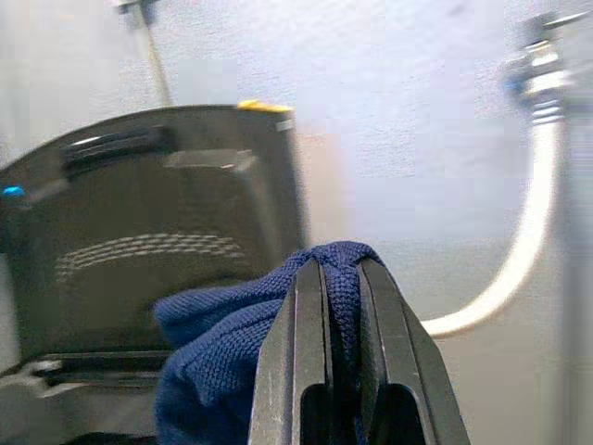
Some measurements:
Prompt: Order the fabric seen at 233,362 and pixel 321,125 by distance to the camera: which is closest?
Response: The fabric seen at 233,362.

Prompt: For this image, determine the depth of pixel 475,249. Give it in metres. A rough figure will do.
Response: Roughly 0.45 m.

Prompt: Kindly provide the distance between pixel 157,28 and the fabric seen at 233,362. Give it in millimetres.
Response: Roughly 565 mm.

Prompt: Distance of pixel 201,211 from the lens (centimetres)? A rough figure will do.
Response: Roughly 41 cm.

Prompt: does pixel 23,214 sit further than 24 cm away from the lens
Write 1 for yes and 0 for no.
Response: 1

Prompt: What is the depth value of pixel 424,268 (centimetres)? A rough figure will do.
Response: Roughly 47 cm.

